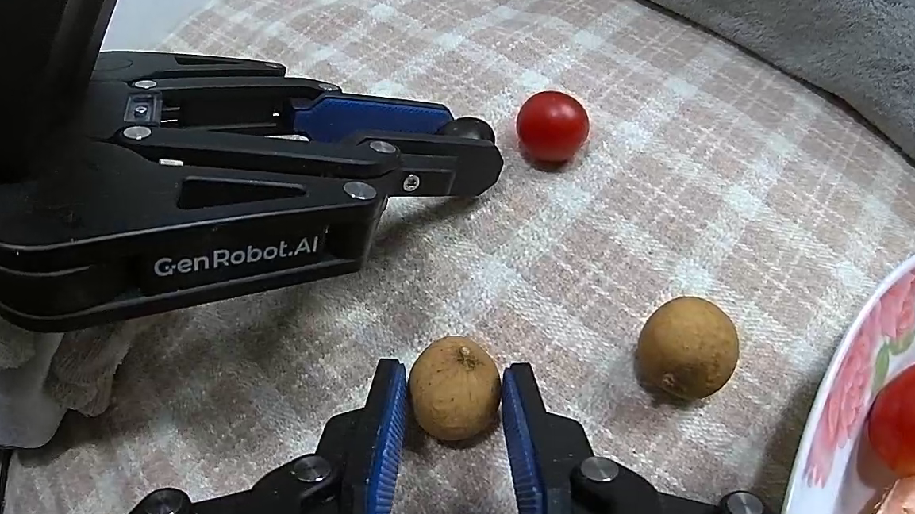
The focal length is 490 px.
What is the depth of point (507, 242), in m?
0.161
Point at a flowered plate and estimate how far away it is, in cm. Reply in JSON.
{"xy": [825, 498], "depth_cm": 8.3}
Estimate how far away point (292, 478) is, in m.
0.073
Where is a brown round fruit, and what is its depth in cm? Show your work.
Pixel: (455, 387)
Opposite edges: (454, 336), (454, 441)
Size in the image = 441 - 336 = 105 px
Physical size ≈ 2.7 cm
Distance = focal length · physical size / size in the image = 490 · 2.7 / 105 = 12.6 cm
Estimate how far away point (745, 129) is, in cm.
16.8
